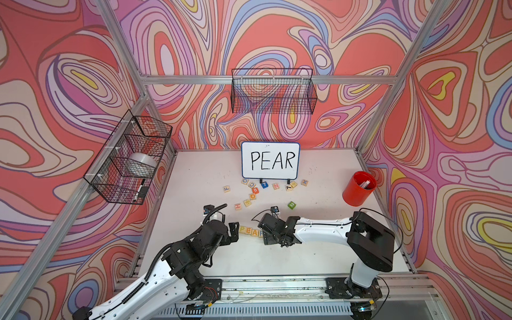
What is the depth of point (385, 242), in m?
0.481
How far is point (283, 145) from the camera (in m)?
0.981
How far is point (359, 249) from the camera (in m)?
0.449
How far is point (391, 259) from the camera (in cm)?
45.6
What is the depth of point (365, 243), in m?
0.452
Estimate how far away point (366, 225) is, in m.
0.480
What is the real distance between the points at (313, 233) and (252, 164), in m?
0.556
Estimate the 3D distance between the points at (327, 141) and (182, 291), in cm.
107.9
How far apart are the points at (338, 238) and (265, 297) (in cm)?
42.8
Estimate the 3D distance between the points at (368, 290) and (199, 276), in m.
0.558
